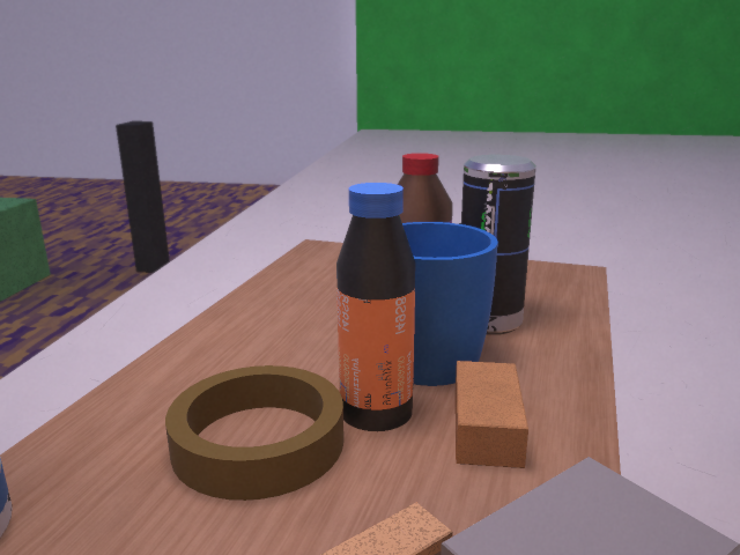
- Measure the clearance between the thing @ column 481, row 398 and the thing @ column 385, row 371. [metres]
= 0.03
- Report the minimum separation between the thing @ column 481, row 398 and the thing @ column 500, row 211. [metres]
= 0.09
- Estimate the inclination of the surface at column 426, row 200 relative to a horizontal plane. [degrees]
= 59
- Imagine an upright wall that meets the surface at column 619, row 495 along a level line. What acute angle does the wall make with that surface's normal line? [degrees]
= 0
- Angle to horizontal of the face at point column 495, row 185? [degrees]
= 90
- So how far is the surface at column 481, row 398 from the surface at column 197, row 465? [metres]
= 0.16
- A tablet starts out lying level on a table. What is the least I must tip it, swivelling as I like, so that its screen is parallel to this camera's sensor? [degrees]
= 70
